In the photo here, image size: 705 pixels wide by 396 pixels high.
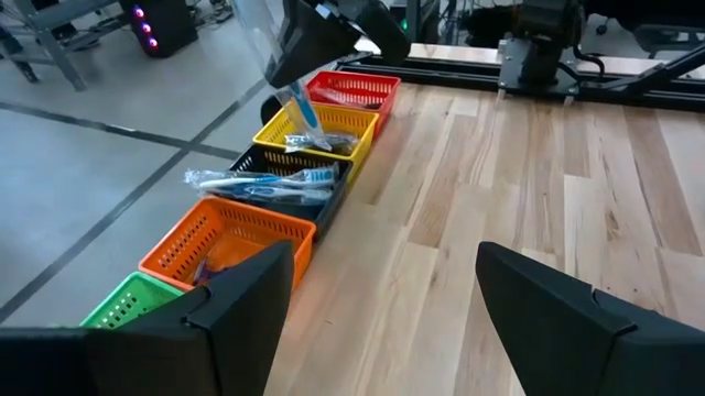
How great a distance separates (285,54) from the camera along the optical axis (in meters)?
0.291

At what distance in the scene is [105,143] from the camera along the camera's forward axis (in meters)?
2.251

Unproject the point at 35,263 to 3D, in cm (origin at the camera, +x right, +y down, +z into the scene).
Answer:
(-142.2, 27.7, 157.5)

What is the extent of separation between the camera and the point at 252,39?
0.285 metres

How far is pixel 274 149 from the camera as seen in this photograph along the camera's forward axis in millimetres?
486

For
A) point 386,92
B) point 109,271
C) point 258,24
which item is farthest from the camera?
point 109,271

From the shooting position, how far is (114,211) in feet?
5.840

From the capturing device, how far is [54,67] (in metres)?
3.176

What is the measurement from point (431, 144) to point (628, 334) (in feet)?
1.683

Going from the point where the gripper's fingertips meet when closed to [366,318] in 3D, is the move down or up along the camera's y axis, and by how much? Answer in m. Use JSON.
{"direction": "down", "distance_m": 0.099}

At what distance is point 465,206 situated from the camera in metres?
0.456

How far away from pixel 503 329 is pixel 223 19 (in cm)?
448.7

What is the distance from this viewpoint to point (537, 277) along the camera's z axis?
0.079 meters

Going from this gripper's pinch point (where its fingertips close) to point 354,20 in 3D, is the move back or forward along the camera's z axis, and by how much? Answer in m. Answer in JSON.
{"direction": "forward", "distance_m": 0.119}

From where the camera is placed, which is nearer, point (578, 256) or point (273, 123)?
point (578, 256)

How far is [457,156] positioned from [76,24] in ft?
12.472

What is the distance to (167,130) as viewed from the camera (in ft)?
7.545

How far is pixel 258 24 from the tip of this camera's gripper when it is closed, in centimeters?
24.4

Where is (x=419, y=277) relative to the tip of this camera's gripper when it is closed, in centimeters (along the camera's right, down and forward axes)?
(6.0, 6.4, 27.8)

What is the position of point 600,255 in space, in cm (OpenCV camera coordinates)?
(26.9, 5.9, 38.6)

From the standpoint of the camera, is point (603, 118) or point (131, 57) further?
point (131, 57)

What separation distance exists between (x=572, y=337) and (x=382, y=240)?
362 mm

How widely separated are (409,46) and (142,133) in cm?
251.1

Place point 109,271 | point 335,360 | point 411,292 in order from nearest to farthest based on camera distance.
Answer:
point 335,360 → point 411,292 → point 109,271

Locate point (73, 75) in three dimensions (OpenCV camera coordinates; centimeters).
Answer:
(-223.7, -100.4, 280.6)

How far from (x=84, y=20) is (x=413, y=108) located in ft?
12.214

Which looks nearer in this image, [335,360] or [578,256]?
[335,360]
